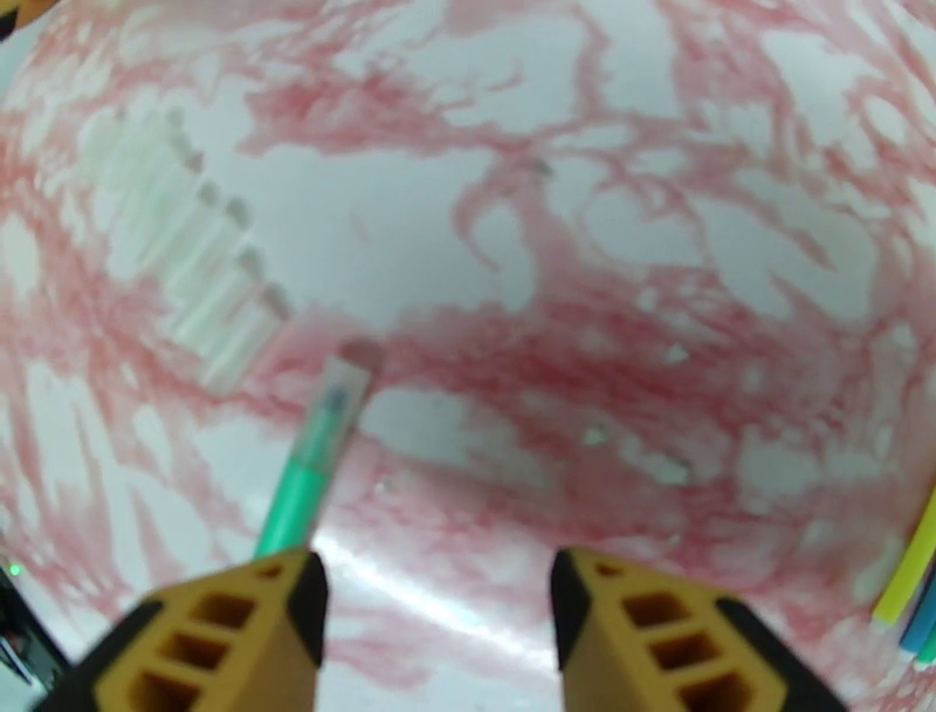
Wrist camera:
The depth of the green pen @ [298, 491] is 14.5 centimetres.
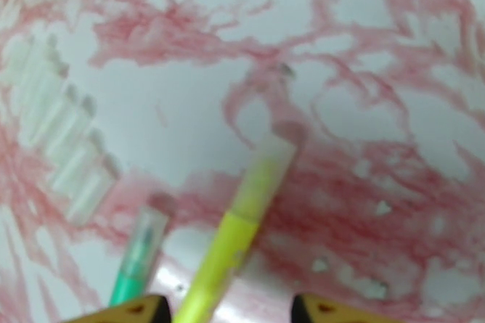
The depth of the green pen @ [139, 252] is 13.5 centimetres.
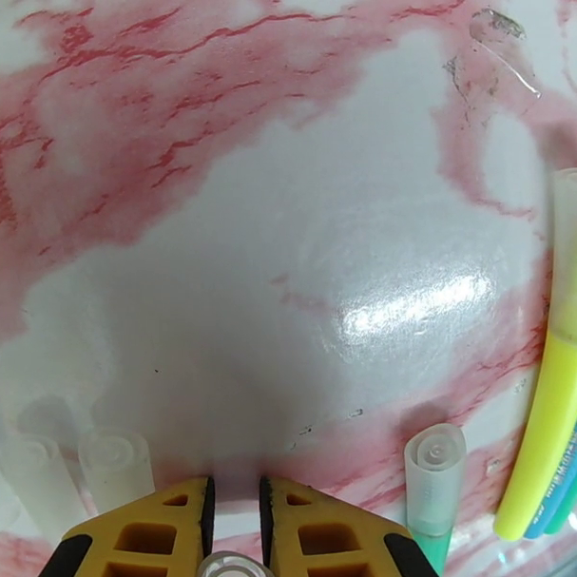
The depth of the capped pens @ [565, 361] is 6.6 centimetres.
